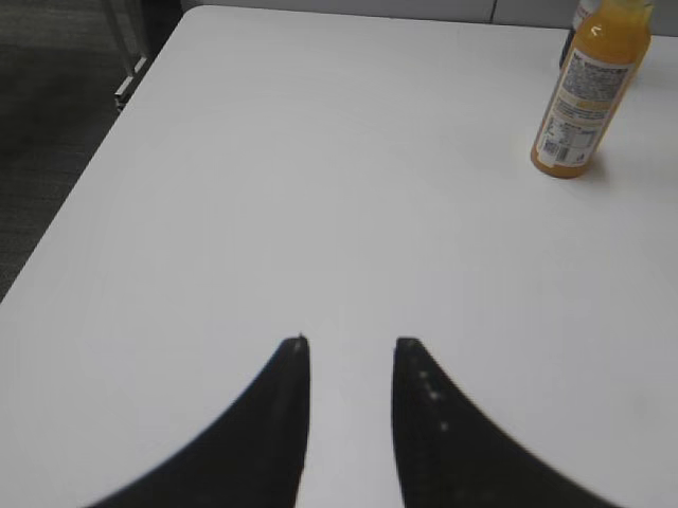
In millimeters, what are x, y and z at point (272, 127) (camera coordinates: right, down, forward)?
(-74, -120, 557)

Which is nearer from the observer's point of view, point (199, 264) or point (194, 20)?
point (199, 264)

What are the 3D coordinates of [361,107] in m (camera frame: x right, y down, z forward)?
(0.022, -0.146, 0.575)

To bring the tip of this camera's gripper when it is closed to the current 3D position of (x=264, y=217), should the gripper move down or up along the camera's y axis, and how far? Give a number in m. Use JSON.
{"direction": "up", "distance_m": 0.052}

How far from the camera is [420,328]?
15.56 inches

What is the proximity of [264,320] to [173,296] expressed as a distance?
0.260ft

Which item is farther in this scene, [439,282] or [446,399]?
[439,282]

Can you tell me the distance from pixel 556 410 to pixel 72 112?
1.680 metres

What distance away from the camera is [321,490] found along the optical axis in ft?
1.065

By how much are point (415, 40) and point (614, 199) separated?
1.056 feet

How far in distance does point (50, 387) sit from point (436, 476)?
15.01 inches

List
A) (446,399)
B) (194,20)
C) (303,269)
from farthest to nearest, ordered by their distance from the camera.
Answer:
(194,20) > (303,269) > (446,399)

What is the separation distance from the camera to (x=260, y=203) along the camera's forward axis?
0.485 meters

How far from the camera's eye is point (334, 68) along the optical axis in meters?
0.626

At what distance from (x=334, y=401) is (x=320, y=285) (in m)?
0.099

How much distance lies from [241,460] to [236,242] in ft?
1.291

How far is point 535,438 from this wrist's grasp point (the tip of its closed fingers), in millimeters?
271

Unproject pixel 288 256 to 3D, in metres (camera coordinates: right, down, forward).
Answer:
(-0.046, 0.015, 0.444)

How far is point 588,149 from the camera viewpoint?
1.528 feet

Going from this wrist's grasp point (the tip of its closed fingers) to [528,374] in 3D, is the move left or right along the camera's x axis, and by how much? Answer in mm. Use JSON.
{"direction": "right", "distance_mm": 129}

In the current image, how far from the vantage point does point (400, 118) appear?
56.0 centimetres

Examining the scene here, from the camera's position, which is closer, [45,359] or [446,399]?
[446,399]

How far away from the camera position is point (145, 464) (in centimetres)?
33.9

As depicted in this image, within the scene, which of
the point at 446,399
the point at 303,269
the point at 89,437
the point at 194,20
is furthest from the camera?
the point at 194,20

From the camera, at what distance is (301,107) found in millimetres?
579

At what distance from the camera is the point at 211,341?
39.4 centimetres

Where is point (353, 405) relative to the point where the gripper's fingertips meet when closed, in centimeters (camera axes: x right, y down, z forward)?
(0.5, 8.2, 23.8)
